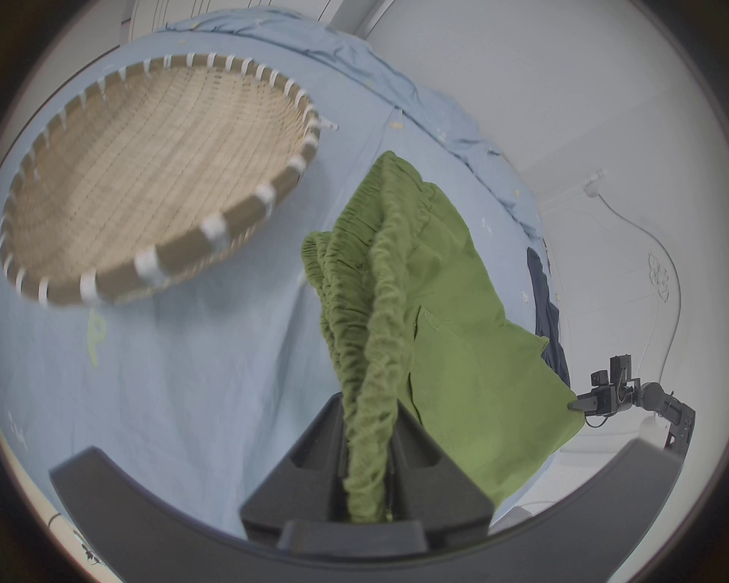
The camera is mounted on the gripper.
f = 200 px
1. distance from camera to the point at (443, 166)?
That's 0.380 metres.
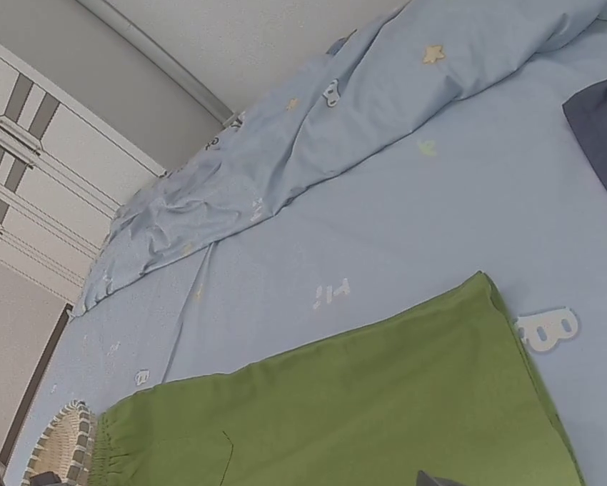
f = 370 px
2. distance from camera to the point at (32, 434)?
That's 0.808 metres.
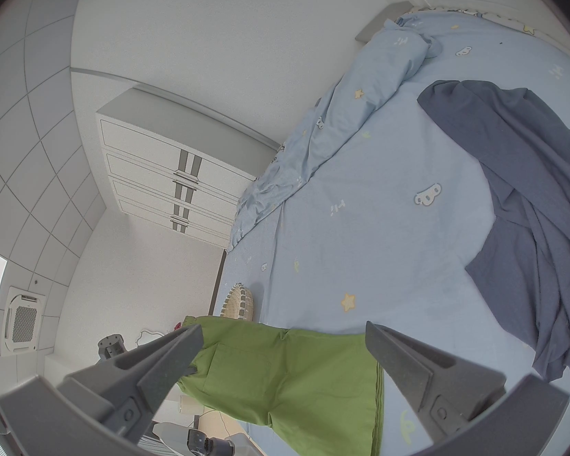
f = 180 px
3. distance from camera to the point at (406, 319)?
That's 0.209 metres.
